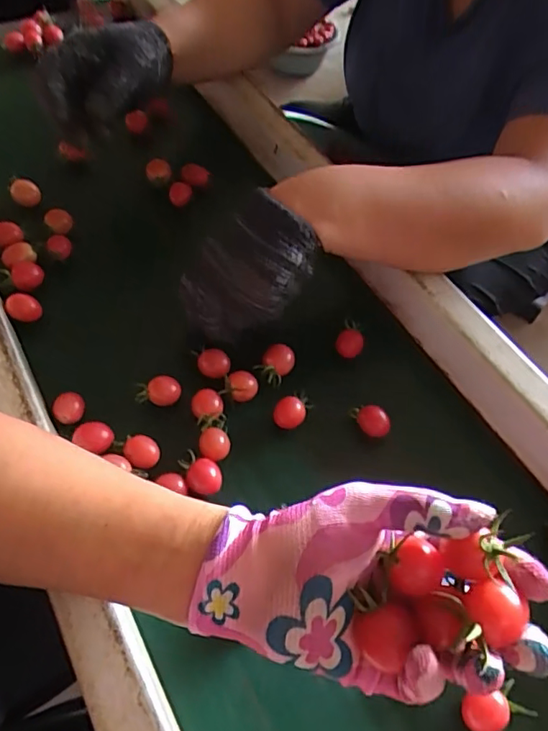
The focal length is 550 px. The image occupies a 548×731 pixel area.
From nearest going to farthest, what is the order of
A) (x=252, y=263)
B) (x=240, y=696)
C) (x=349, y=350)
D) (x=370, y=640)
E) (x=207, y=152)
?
(x=370, y=640) → (x=240, y=696) → (x=252, y=263) → (x=349, y=350) → (x=207, y=152)

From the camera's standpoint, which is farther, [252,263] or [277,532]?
[252,263]

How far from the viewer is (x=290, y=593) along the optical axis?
0.824ft

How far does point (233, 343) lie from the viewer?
47.5 centimetres

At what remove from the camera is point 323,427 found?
1.467 ft

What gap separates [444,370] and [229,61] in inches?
23.18

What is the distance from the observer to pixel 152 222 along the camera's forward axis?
1.830 feet

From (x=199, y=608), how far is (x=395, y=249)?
30.8 centimetres

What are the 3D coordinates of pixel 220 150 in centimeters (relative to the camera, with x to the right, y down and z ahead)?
(-7.0, -28.0, 72.3)

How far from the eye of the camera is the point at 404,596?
0.258 metres

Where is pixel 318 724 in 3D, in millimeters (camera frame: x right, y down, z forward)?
(27, 219, 338)

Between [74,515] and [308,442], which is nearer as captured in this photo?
[74,515]

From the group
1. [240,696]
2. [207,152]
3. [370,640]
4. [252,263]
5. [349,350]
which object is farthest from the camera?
[207,152]

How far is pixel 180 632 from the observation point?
36.0cm

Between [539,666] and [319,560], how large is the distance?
0.100 meters

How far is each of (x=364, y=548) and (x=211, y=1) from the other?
75.5 cm

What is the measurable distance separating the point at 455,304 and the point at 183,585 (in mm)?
314

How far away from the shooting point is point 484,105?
1.954 ft

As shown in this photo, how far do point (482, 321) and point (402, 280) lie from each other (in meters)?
0.075

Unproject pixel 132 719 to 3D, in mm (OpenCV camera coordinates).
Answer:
(-73, 183, 288)

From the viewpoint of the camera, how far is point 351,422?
44.6 centimetres

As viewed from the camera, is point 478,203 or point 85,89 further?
point 85,89

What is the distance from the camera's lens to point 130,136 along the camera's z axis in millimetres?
623
